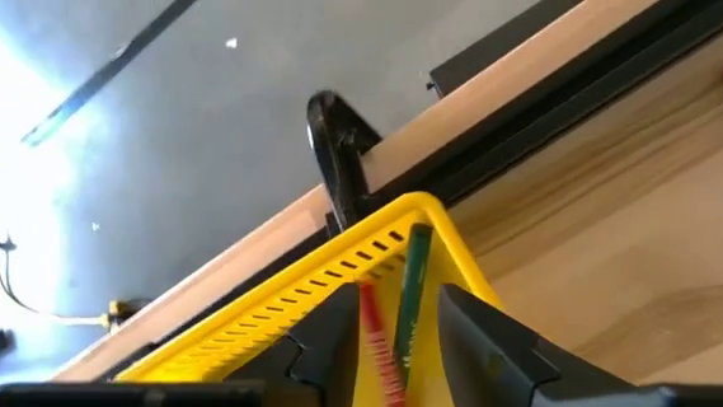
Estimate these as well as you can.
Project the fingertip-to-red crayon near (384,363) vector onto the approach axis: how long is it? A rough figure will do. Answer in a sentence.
The fingertips would draw level with the red crayon near (384,363) after a forward move of 44 millimetres.
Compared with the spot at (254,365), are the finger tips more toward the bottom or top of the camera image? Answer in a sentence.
The finger tips are nearer the top of the camera image than the spot at (254,365).
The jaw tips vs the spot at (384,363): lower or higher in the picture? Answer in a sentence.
The jaw tips are higher in the picture.
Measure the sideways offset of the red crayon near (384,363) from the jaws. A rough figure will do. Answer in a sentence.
The lateral shift required before the jaws line up with the red crayon near (384,363) is 3 millimetres left.
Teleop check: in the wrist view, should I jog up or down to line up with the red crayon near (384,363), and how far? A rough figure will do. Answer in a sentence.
Aligning the fingers with the red crayon near (384,363), as seen in the wrist camera, takes a vertical move of 52 millimetres down.
